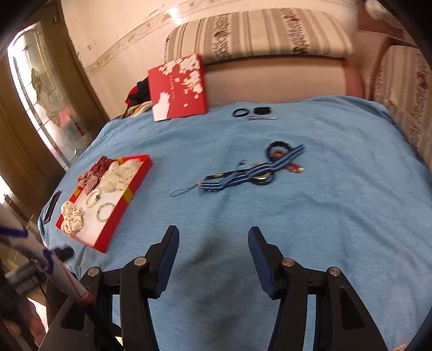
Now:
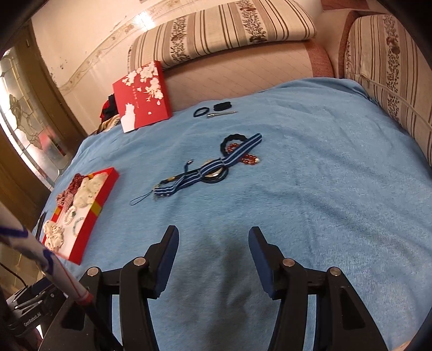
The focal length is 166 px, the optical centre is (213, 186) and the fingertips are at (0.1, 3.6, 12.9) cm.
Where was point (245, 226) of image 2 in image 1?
[293, 228]
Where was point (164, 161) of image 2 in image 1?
[207, 156]
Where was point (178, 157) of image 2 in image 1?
[224, 155]
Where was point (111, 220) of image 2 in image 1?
[146, 209]
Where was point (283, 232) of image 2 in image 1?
[325, 237]
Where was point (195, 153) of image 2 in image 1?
[240, 153]
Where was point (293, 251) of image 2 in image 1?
[332, 253]
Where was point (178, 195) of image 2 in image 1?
[226, 193]
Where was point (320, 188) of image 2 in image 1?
[354, 202]
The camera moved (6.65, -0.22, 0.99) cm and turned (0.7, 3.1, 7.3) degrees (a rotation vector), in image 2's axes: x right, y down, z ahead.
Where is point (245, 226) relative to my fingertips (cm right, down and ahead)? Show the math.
Same point in image 1: (293, 228)
Lens distortion: too large to triangulate
Estimated depth: about 20.0 cm
Right of the camera: about 4.0 cm
Down from the camera: about 4.9 cm
Offset = (right, down, depth) - fingertips = (4.0, 4.9, 20.0) - (0.1, 3.6, 12.9) = (3.9, 1.3, 7.1) cm
Between the fingers? no
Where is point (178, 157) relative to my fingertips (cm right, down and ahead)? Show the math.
Same point in image 1: (224, 155)
Lens distortion: small
Corrected for the turn = (224, 155) rotated by (-0.7, -3.1, -7.3) degrees = (211, 157)
Disparity in x = 211 - 178 = 33 px
Pixels from centre = 211 - 213 = -2 px
Depth = (focal length * move right - pixels from centre * move ahead) / disparity = (166 * 6.65 - (-2) * 0.99) / 33 = (1103.9 - (-1.98)) / 33 = 1105.88 / 33 = 33.5 cm
Right of the camera = (x - centre x) * depth / focal length = (178 - 213) * 33.5 / 166 = -7.1 cm
Down from the camera = (y - centre y) * depth / focal length = (157 - 186) * 33.5 / 166 = -5.9 cm
Offset = (right, down, depth) - fingertips = (-7.1, -5.9, 33.5) - (0.1, 3.6, 12.9) = (-7.2, -9.5, 20.6) cm
Between the fingers? no
